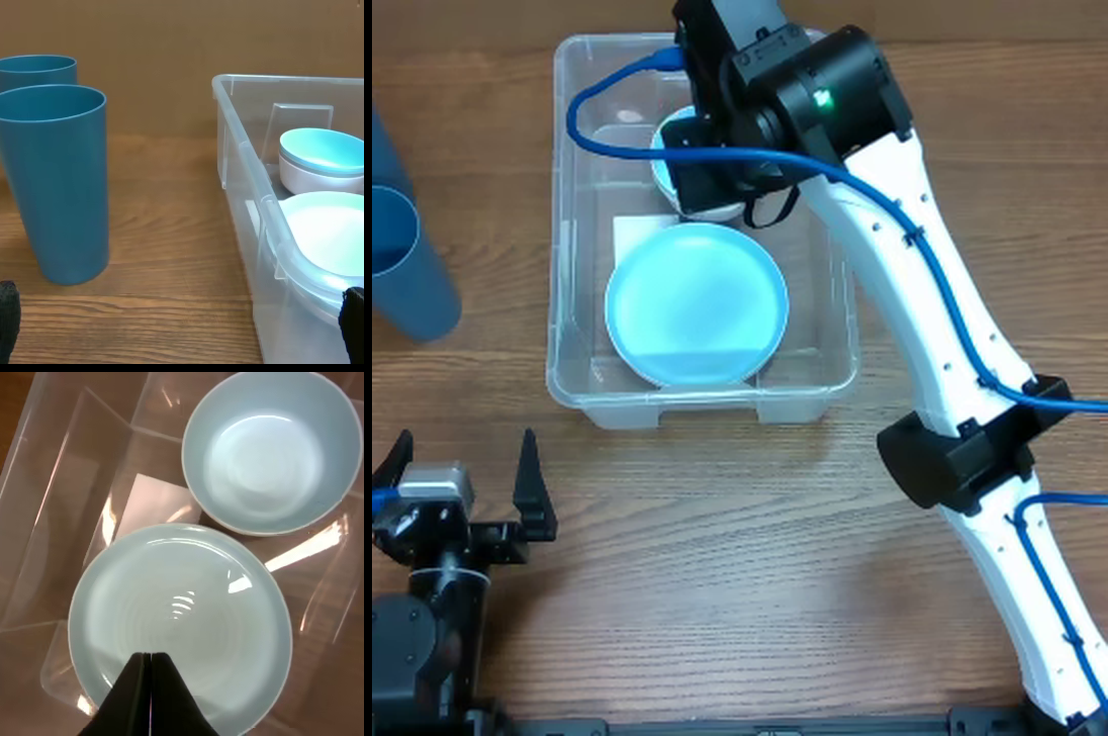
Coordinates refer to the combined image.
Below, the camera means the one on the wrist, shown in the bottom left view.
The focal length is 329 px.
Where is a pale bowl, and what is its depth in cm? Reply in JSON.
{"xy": [272, 447], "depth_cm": 25.8}
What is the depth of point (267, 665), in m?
0.262
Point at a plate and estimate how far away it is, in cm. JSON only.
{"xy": [177, 615], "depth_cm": 28.9}
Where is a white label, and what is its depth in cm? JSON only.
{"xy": [153, 499], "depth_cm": 31.6}
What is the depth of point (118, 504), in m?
0.327
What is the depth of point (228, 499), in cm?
26.6
